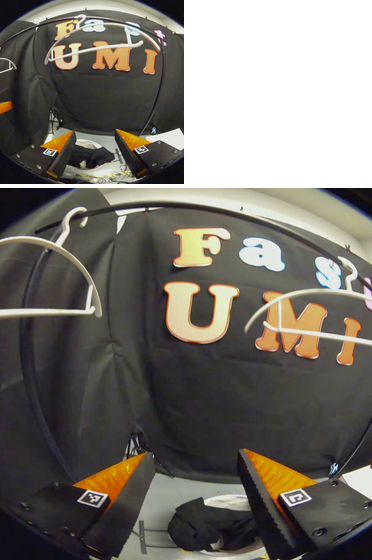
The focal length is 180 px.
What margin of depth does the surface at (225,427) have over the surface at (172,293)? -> 0.179 metres
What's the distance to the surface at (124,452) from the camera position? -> 0.858 metres
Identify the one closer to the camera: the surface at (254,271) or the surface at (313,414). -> The surface at (254,271)
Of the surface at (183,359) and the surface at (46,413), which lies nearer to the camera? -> The surface at (46,413)
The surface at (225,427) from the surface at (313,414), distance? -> 0.533 metres
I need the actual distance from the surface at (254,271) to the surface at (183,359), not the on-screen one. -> 0.577 metres
